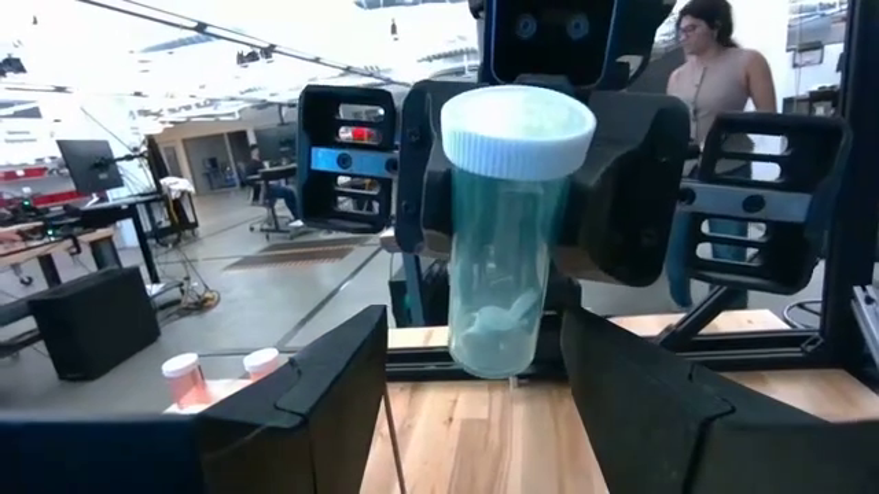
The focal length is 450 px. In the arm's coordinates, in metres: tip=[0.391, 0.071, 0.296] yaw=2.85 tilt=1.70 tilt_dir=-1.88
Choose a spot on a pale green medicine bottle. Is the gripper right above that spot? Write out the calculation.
Pale green medicine bottle: at (507, 235)
Where the gripper would land: (488, 361)
Gap right in the picture ≈ 0.006 m
Gap up in the picture ≈ -0.018 m (measured parallel to the ground, though from here the point appears above the landing spot)
Picture right, in the arm's axes = (cos(yaw), sin(yaw)) = (cos(2.85), sin(2.85)) = (-0.958, 0.287)
Picture up, in the arm's axes = (-sin(yaw), cos(yaw)) = (-0.287, -0.958)
Move = gap right · picture right + gap up · picture up = 0.006 · (-0.958, 0.287) + (-0.018) · (-0.287, -0.958) = (-0.001, 0.019) m
New position = tip + move = (0.391, 0.071) + (-0.001, 0.019) = (0.390, 0.090) m
Length of the move = √((-0.001)² + 0.019²) = 0.019 m
Lined up (within 0.02 m)? 0.019 < 0.02, so yes
